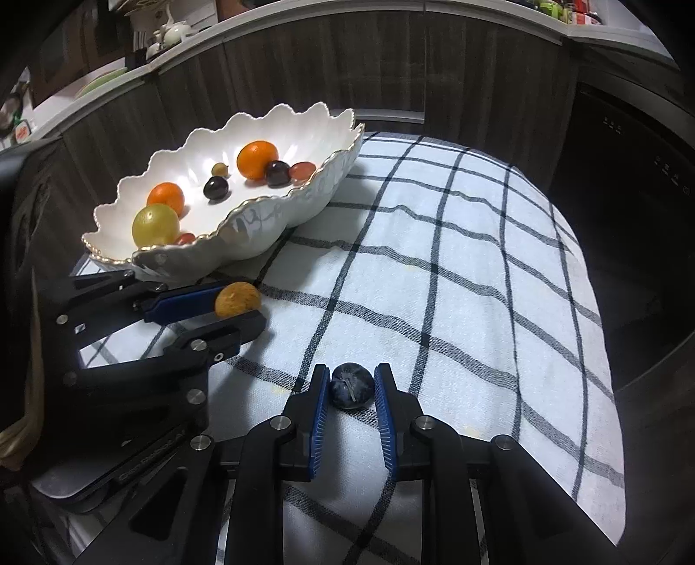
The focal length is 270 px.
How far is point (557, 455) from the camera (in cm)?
8.6
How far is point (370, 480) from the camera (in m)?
0.100
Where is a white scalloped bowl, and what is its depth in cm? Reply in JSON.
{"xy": [235, 228], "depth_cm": 12.8}
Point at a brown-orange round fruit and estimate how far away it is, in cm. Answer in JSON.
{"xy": [252, 159], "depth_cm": 23.2}
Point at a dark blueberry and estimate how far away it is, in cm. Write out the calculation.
Pixel: (351, 389)
Edges: (351, 362), (351, 409)
Apparent size = 409 − 362 = 47 px
Real size ≈ 2.2 cm
Distance = focal length × real size / apparent size = 270 × 2.2 / 47 = 12.6 cm
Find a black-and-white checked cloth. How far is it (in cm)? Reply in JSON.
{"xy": [438, 265], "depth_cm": 17.2}
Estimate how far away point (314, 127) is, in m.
0.257
